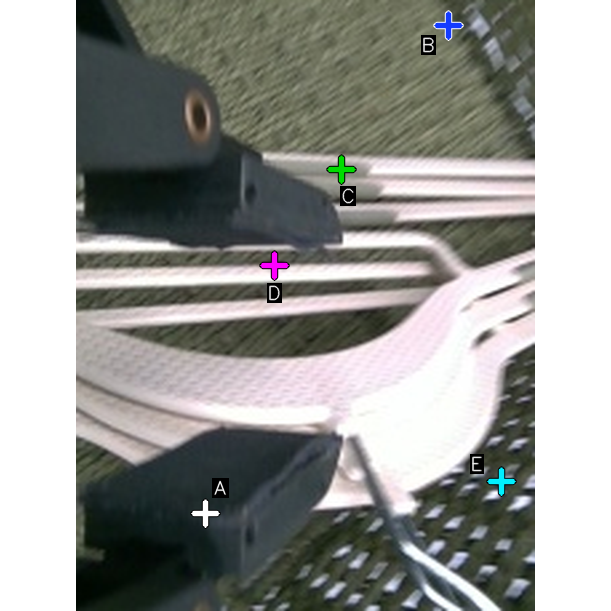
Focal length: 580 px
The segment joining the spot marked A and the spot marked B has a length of 29.0 cm.
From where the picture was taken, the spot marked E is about 18.6 cm away.
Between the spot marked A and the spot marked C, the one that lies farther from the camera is the spot marked C.
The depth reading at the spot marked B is 29.1 cm.
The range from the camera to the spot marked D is 23.5 cm.
